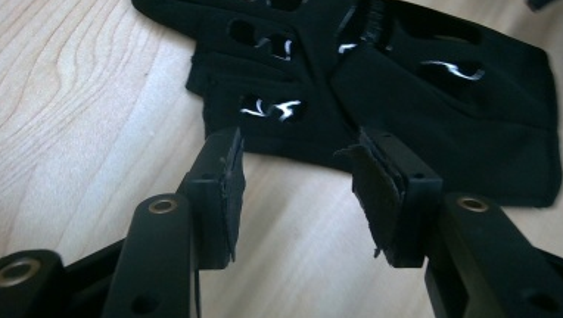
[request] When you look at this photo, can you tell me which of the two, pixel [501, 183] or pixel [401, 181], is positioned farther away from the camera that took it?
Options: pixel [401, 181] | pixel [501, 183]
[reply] pixel [501, 183]
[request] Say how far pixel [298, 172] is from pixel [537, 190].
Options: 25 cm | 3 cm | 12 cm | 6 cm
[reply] 12 cm
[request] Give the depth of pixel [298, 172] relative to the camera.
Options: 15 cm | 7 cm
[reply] 15 cm
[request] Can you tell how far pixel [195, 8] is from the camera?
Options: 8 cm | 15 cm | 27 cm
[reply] 15 cm
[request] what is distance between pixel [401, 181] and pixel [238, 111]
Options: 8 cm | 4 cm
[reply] 8 cm
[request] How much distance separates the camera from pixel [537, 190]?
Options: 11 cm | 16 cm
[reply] 16 cm
